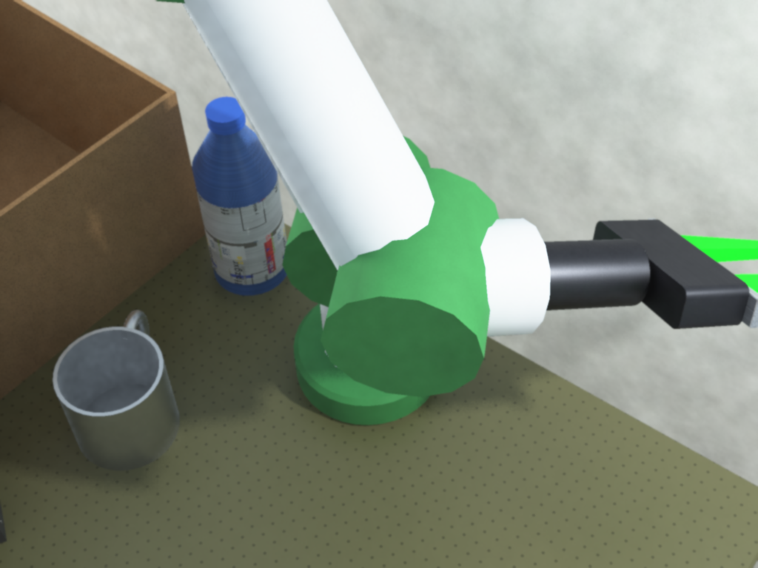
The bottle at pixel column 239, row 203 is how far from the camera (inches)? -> 36.2 inches
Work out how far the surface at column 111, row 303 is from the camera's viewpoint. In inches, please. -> 39.3 inches
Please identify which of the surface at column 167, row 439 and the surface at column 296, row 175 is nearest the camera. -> The surface at column 296, row 175
